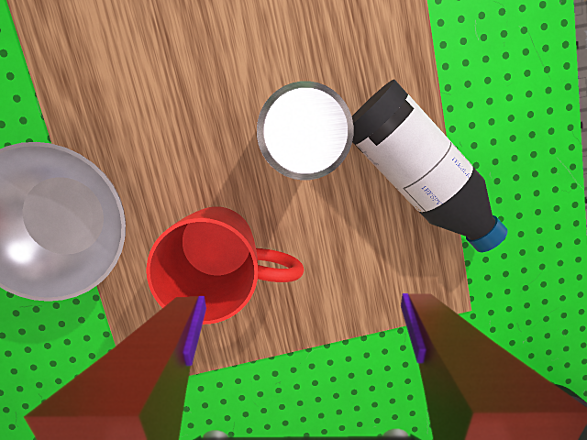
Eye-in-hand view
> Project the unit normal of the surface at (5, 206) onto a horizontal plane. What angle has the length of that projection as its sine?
43 degrees
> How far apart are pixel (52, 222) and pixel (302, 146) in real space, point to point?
24.4 centimeters
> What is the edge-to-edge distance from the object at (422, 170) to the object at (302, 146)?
1.2 centimeters
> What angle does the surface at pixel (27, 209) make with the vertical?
88 degrees
